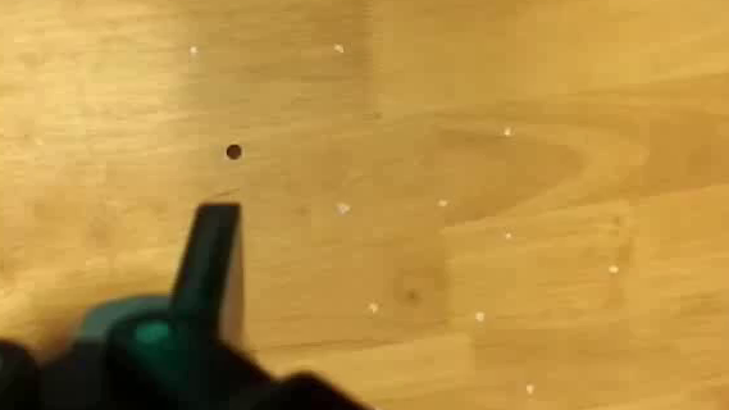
(1) Tell me the distance from the viewpoint to the surface at (360, 349).
Solution: 610 mm
(2) If I'm looking through this camera, how far away is the surface at (178, 244)?
Solution: 560 mm
(3) Compare the depth of the surface at (101, 105) and the surface at (276, 359); which is closer to the camera?
Solution: The surface at (101, 105)
(4) camera to the surface at (281, 132) distance pls
Solution: 548 mm
(5) 780 mm: is the surface at (323, 256) farther than that from the camera? Reply YES or NO.
Solution: NO
